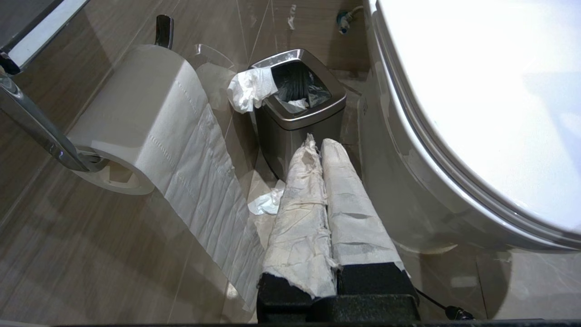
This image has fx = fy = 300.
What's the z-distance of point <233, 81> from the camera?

roughly 63.0 centimeters

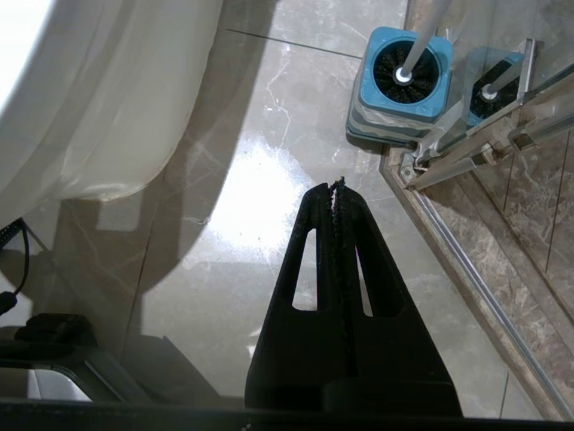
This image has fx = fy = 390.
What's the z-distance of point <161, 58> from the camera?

roughly 43.0 centimeters

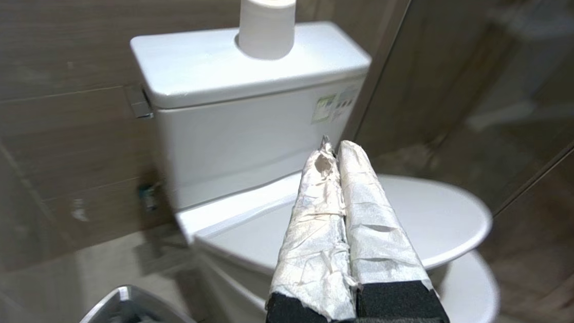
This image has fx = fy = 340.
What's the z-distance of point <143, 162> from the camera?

roughly 94.5 centimeters

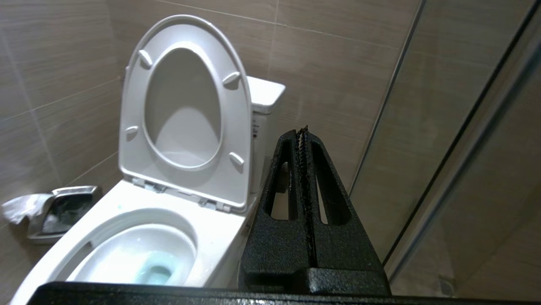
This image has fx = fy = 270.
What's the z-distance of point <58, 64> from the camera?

roughly 84.8 centimeters

